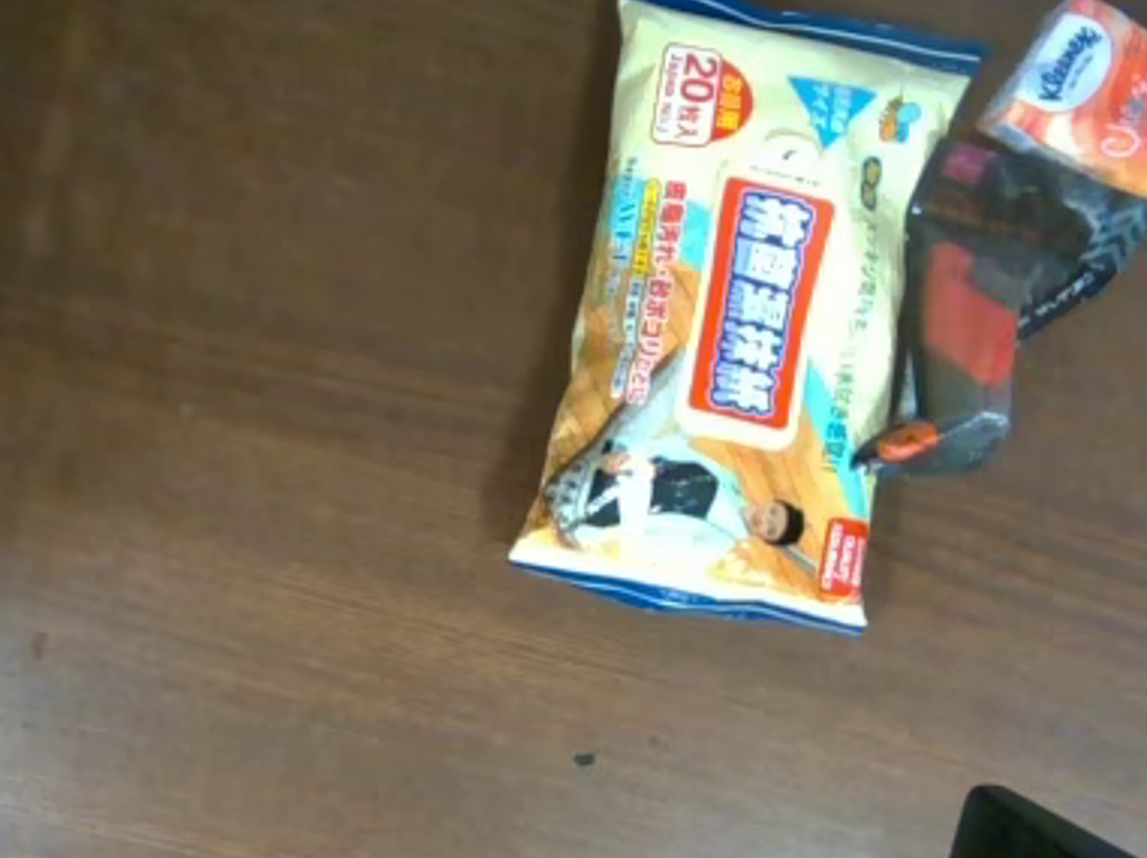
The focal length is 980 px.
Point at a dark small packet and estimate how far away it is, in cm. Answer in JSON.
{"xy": [1028, 233], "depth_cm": 36.1}
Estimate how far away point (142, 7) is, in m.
0.375
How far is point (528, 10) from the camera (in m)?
0.380
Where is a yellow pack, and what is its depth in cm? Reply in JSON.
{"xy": [699, 516], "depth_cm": 35.0}
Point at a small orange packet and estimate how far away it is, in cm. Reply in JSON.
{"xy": [1109, 106], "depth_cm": 35.7}
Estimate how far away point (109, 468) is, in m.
0.376
